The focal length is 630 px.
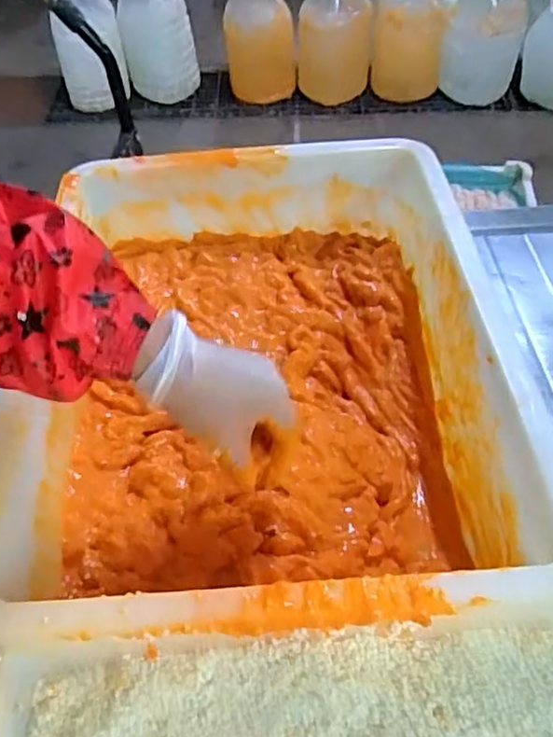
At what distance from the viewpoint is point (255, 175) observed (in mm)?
680

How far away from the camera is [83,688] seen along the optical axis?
37.4 cm

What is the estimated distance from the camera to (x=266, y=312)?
64.3 cm

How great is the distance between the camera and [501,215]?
831mm

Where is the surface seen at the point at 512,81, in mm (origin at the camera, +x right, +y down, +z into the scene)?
(914, -1109, 2555)

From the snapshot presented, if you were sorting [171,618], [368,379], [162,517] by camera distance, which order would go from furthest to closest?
1. [368,379]
2. [162,517]
3. [171,618]

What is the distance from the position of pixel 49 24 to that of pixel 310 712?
2724mm

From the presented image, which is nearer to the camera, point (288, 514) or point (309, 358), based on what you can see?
point (288, 514)

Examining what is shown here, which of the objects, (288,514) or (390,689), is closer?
(390,689)

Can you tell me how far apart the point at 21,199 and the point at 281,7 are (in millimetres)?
2465

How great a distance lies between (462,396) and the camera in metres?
0.525

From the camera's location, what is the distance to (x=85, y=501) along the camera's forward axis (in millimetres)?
497

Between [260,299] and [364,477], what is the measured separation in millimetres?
221

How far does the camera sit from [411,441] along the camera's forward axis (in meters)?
0.579

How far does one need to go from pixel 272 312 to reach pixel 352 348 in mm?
88

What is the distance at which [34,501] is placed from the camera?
0.439m

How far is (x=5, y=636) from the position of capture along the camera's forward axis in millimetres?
339

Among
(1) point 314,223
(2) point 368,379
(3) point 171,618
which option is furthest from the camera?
(1) point 314,223

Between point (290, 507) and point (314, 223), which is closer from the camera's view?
point (290, 507)

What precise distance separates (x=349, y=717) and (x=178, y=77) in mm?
2601

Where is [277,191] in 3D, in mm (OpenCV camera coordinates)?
(0, -189, 691)

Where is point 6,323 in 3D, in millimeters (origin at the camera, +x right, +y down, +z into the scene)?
(-154, -25, 355)

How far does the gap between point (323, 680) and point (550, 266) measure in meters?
0.574
